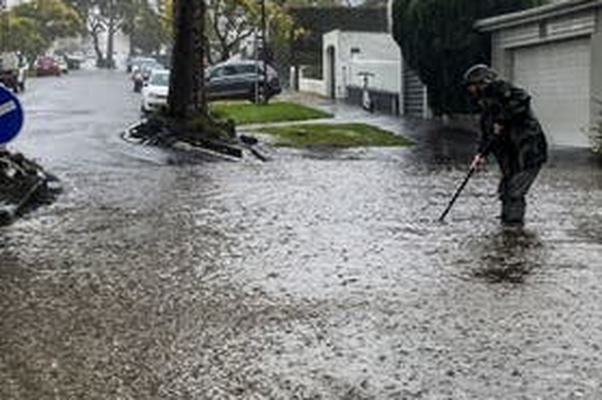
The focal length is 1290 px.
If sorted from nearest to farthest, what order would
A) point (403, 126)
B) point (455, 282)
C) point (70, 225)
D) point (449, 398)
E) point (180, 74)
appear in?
point (449, 398) → point (455, 282) → point (70, 225) → point (180, 74) → point (403, 126)

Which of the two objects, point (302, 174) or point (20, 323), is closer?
point (20, 323)

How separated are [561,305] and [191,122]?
1763cm

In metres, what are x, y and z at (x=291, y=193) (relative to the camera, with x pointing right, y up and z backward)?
(-0.12, 0.08, -16.09)

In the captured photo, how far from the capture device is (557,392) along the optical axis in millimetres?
5935

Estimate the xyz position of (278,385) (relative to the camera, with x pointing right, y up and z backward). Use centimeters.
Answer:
(-11, -89, -611)

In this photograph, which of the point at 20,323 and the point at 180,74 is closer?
the point at 20,323

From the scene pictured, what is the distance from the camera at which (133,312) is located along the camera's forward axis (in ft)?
26.4

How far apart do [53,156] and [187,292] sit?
538 inches

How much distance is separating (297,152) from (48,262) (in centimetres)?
1387

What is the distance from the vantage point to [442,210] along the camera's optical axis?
14009mm

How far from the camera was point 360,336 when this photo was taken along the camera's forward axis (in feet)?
23.9

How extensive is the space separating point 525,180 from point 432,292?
13.0 feet

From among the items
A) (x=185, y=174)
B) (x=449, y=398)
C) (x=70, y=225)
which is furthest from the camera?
(x=185, y=174)

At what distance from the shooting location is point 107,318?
7.83 metres

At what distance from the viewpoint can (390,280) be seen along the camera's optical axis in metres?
9.24

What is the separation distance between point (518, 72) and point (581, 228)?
58.3 ft

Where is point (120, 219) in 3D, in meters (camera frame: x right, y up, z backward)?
(-1.85, -0.20, -13.20)

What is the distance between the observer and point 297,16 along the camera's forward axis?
64.9m

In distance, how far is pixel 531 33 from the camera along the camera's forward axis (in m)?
28.0

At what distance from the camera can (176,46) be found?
26.6 metres

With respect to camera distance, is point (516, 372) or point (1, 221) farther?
point (1, 221)

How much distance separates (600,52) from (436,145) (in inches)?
156
